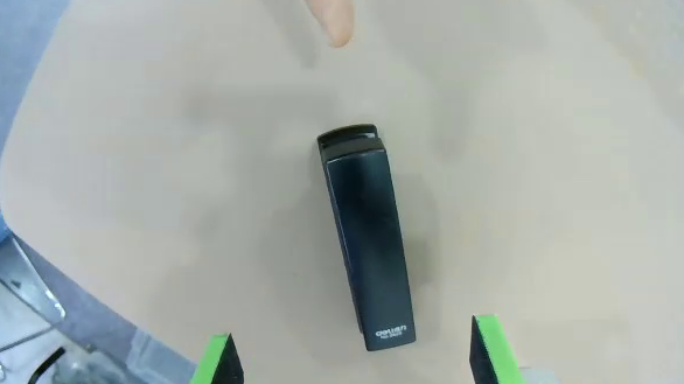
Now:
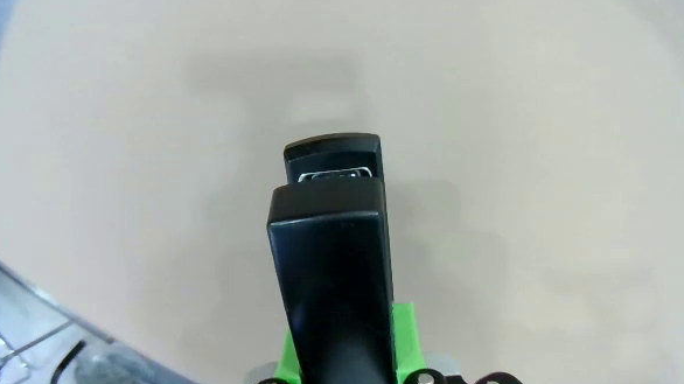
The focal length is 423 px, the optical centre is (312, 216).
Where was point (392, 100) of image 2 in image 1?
[410, 117]
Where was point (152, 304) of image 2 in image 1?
[172, 288]
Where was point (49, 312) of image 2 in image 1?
[32, 315]
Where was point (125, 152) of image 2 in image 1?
[166, 142]
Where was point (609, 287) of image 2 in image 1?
[591, 298]
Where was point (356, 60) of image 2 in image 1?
[382, 79]
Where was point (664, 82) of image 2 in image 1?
[645, 116]
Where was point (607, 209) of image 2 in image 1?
[590, 225]
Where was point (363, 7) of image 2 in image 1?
[391, 35]
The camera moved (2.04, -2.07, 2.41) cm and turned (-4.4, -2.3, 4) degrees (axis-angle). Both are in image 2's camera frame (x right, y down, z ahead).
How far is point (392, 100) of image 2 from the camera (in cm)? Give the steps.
In image 1: (410, 117)
Lens distortion: small
Without the rotation = (410, 117) rotated by (4.4, 2.3, -4) degrees = (422, 73)
Parallax in x = 422 − 392 = 30 px
Pixels from centre = 422 − 312 = 110 px
Depth = (focal length × move right − pixels from centre × move ahead) ÷ parallax = (423 × 2.04 − 110 × 2.41) ÷ 30 = (862.92 − 265.1) ÷ 30 = 597.82 ÷ 30 = 19.9 cm
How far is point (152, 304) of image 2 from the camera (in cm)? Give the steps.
In image 1: (172, 288)
Lens distortion: too large to triangulate
Estimated depth ≈ 23.5 cm
